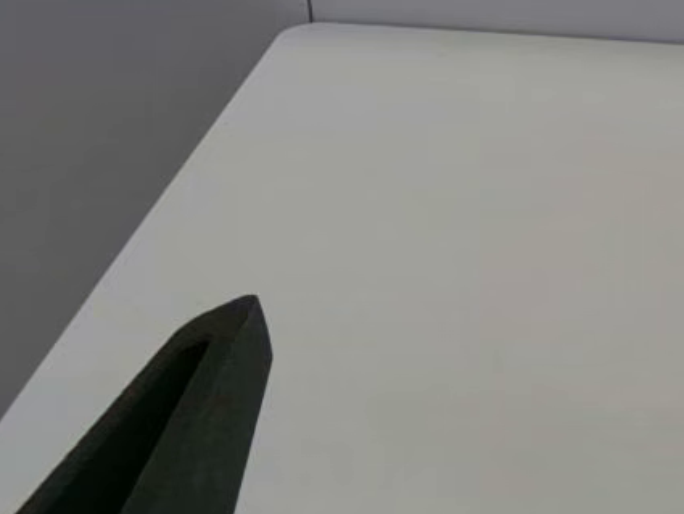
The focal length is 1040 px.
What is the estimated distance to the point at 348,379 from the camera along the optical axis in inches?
17.17

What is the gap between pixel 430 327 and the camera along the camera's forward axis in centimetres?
46.1

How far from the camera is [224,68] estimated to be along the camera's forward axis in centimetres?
79.6

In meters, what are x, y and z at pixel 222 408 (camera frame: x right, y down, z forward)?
(-0.011, 0.015, 0.108)

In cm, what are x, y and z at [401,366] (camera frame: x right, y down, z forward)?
(2.6, 4.6, 43.9)

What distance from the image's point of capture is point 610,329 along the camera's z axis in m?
0.450

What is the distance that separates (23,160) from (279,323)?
482 millimetres

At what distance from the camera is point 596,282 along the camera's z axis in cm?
48.0

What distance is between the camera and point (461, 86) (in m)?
0.654

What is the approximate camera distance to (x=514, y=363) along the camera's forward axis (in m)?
0.436

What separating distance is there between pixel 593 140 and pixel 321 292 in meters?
0.201

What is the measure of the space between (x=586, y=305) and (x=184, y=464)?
0.391 metres

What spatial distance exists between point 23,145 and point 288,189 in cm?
38.4

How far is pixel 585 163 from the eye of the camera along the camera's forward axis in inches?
22.42

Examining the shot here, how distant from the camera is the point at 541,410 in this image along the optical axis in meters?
0.411

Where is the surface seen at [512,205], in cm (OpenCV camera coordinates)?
(8.9, -2.7, 53.8)
